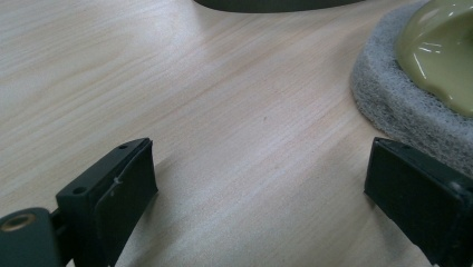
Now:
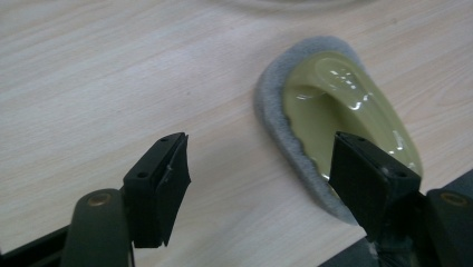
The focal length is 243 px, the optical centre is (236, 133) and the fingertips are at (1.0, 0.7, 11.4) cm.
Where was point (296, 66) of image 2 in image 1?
[399, 32]
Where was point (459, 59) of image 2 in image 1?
out of view
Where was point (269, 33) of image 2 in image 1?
[337, 38]
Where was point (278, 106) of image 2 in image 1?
[406, 82]
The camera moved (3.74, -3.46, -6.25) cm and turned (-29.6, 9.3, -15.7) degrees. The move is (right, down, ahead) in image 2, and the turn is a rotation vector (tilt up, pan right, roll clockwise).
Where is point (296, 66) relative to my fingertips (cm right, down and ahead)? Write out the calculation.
Match in image 1: (399, 32)
Lens distortion: small
Without the rotation = (399, 32) rotated by (29.6, -9.3, 15.7) degrees = (439, -79)
Parallax in y = -79 - 66 = -145 px
Pixels from centre = -79 - 133 = -212 px
Depth = (focal length × move down - pixels from centre × move ahead) / parallax = (243 × (-3.46) - (-212) × (-6.25)) / (-145) = (-840.78 - 1325) / (-145) = -2165.78 / (-145) = 14.9 cm
Right of the camera = (x - centre x) × depth / focal length = (296 - 236) × 14.9 / 243 = 3.7 cm
Down from the camera = (y - centre y) × depth / focal length = (66 - 133) × 14.9 / 243 = -4.1 cm
From the fingertips = (right, down, depth) - fingertips = (3.7, -4.1, 14.9) - (1.0, 0.7, 11.4) = (2.7, -4.8, 3.5) cm
Between the fingers? no
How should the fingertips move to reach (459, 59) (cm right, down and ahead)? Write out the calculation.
Match in image 1: out of view, so can't triangulate
Depth ≈ 20.9 cm
Right of the camera ≈ 19.3 cm
Down from the camera ≈ -6.5 cm
From the fingertips = (right, down, depth) - fingertips = (19.3, -6.5, 20.9) - (1.0, 0.7, 11.4) = (18.3, -7.2, 9.5) cm
Between the fingers? no
